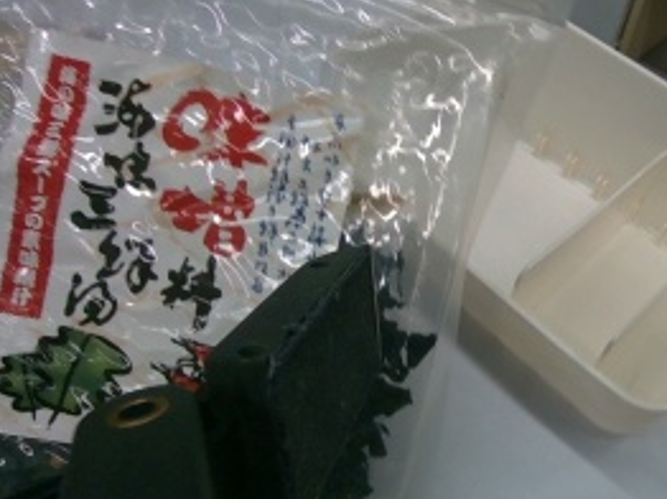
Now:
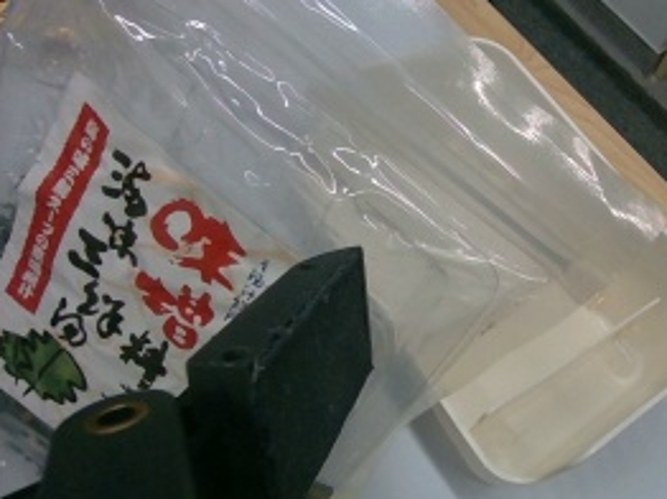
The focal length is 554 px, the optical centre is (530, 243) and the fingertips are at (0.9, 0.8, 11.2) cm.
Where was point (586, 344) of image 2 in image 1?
[666, 280]
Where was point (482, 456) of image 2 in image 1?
[617, 389]
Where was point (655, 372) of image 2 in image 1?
out of view
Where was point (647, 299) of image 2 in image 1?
out of view
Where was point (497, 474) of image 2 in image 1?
[640, 405]
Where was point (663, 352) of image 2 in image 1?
out of view
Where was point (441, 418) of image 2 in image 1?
[556, 363]
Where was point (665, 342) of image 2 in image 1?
out of view
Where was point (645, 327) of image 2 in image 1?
out of view
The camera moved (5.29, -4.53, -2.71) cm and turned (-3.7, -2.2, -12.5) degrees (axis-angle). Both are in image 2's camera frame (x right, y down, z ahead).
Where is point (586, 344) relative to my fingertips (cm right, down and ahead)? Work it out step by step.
Match in image 1: (666, 280)
Lens distortion: small
Without the rotation = (666, 280) rotated by (3.7, 2.2, 12.5) degrees = (681, 276)
Parallax in x = 681 - 586 = 95 px
Pixels from centre = 681 - 530 = 151 px
Depth = (focal length * move right - pixels from centre * move ahead) / parallax = (554 * 5.29 - 151 * (-2.71)) / 95 = (2930.66 - (-409.21)) / 95 = 3339.87 / 95 = 35.2 cm
Right of the camera = (x - centre x) * depth / focal length = (586 - 530) * 35.2 / 554 = 3.6 cm
Down from the camera = (y - centre y) * depth / focal length = (344 - 243) * 35.2 / 554 = 6.4 cm
Offset = (right, down, depth) - fingertips = (3.6, 6.4, 35.2) - (0.9, 0.8, 11.2) = (2.7, 5.6, 24.0) cm
Between the fingers? no
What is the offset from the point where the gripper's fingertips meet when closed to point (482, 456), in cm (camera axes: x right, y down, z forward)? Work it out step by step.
Match in image 1: (617, 389)
Lens distortion: small
Without the rotation = (617, 389) rotated by (3.7, 2.2, 12.5) degrees = (608, 370)
Parallax in x = 608 - 482 = 126 px
Pixels from centre = 608 - 530 = 78 px
Depth = (focal length * move right - pixels from centre * move ahead) / parallax = (554 * 5.29 - 78 * (-2.71)) / 126 = (2930.66 - (-211.38)) / 126 = 3142.04 / 126 = 24.9 cm
Right of the camera = (x - centre x) * depth / focal length = (482 - 530) * 24.9 / 554 = -2.2 cm
Down from the camera = (y - centre y) * depth / focal length = (456 - 243) * 24.9 / 554 = 9.6 cm
Offset = (right, down, depth) - fingertips = (-2.2, 9.6, 24.9) - (0.9, 0.8, 11.2) = (-3.1, 8.8, 13.7) cm
Between the fingers? no
